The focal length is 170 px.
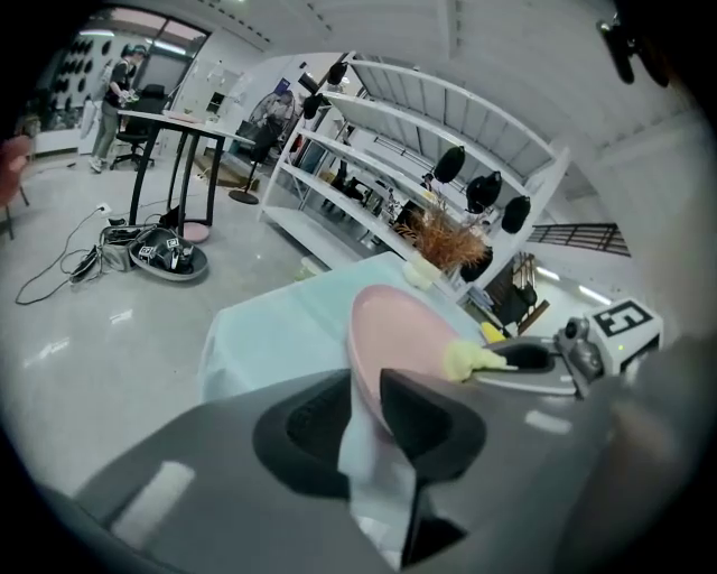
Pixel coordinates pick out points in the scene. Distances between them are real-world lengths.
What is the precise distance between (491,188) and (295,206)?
2.113 meters

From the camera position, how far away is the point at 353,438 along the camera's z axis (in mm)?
104

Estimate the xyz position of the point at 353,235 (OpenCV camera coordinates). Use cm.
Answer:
(-10.3, -60.1, 202.8)

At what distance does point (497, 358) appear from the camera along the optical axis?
129 millimetres

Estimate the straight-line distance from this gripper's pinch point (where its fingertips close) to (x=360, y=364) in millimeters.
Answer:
21

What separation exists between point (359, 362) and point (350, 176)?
8.845 feet

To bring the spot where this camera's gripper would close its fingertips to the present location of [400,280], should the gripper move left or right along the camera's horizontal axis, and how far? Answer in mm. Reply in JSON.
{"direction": "right", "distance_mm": 94}

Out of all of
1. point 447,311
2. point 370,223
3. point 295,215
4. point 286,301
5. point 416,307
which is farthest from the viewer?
point 295,215

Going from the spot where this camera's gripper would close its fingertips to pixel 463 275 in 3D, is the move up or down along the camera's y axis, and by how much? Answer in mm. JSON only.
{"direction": "up", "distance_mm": 116}

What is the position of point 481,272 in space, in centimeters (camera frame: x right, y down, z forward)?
(75.8, -7.5, 94.3)

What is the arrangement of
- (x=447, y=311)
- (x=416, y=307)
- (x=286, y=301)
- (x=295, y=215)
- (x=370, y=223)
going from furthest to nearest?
1. (x=295, y=215)
2. (x=370, y=223)
3. (x=447, y=311)
4. (x=416, y=307)
5. (x=286, y=301)

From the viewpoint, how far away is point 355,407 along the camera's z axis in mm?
126

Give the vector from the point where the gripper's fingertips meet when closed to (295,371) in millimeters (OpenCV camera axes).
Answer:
(-62, 17, 13)

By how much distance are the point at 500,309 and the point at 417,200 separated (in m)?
1.285

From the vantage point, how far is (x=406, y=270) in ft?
1.527

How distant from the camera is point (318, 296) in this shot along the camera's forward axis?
0.209 m

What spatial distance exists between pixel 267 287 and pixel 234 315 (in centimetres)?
107.6

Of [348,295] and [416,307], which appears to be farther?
[416,307]

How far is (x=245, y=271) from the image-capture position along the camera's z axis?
1.035 m

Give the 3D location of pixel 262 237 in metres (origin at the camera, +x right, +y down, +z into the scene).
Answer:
(-0.943, -0.454, 1.442)

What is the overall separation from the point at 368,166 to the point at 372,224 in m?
0.642

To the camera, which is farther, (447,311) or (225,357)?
(447,311)

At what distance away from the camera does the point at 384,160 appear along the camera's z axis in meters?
5.459

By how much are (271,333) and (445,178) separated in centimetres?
122.4

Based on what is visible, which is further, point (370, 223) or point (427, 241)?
point (370, 223)

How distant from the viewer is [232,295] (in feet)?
2.772

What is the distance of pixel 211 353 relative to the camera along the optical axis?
0.096 m
